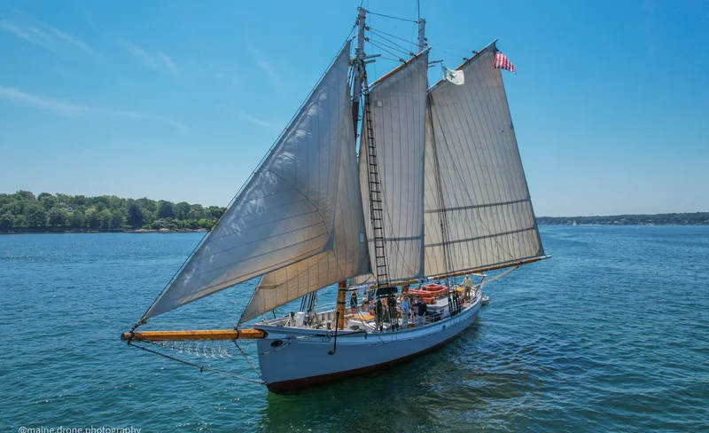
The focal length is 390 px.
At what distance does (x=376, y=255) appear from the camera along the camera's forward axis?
1998 cm

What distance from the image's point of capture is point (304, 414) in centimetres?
1564

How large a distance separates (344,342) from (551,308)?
25319 mm

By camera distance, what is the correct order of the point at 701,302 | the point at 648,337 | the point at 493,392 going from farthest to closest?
the point at 701,302, the point at 648,337, the point at 493,392

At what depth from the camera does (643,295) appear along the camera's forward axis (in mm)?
39094

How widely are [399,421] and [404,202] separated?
439 inches

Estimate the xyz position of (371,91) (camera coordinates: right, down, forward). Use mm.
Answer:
(912, -6571, 20594)

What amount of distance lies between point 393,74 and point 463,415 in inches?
656

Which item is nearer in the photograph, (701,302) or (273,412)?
(273,412)

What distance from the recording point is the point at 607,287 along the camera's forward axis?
144ft

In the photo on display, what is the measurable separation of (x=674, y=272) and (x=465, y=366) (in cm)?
4974

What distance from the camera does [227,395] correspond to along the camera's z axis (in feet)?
57.9

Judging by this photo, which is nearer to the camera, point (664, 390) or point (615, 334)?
point (664, 390)

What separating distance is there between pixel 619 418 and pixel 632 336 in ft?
41.9

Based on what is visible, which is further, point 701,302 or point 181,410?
point 701,302

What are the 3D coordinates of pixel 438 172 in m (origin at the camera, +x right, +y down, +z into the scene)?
(5.63, -2.95, 26.22)

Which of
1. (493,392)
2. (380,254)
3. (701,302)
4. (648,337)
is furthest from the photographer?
(701,302)

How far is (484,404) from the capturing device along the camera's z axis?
16891mm

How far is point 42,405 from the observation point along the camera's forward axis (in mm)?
16156

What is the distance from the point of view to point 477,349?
78.8 ft

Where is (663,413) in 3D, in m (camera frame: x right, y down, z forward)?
(12.81, 8.14, 16.19)

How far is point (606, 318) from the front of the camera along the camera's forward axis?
30.8 metres

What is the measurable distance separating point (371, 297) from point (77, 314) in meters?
24.7
